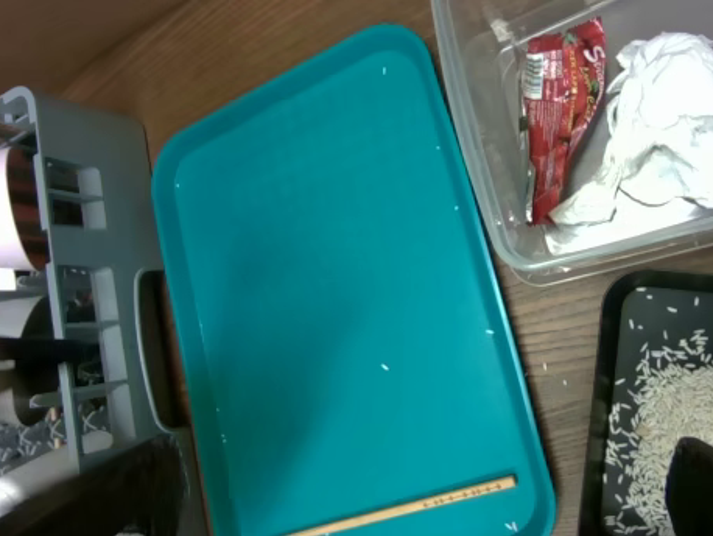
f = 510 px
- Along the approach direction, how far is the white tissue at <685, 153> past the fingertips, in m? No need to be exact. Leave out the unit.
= 0.23
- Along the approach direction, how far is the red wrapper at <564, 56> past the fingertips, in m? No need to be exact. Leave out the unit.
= 0.29
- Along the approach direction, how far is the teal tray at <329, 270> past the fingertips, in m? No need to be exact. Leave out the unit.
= 0.31
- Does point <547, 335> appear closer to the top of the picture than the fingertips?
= yes
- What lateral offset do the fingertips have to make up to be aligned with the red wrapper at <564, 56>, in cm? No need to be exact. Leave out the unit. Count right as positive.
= 9
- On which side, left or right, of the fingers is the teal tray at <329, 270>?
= left
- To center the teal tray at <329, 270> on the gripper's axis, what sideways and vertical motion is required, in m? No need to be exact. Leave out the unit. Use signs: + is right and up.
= [-0.08, -0.10]
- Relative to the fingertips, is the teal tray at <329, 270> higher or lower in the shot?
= higher
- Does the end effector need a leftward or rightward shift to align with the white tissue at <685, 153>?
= right
